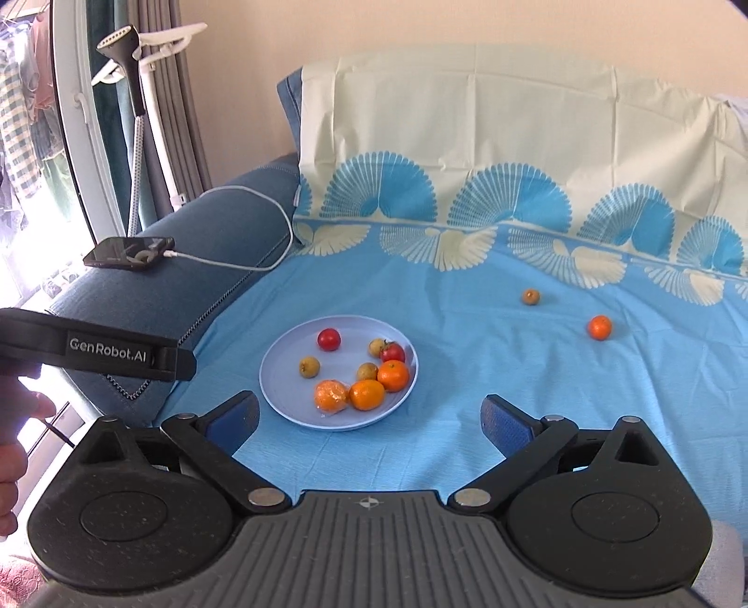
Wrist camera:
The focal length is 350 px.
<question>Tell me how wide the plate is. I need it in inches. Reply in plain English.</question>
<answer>About 7.7 inches across.</answer>
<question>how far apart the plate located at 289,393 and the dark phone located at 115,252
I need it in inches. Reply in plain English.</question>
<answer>13.3 inches or so.</answer>
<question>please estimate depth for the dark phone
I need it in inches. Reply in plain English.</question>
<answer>Looks like 16.4 inches.</answer>
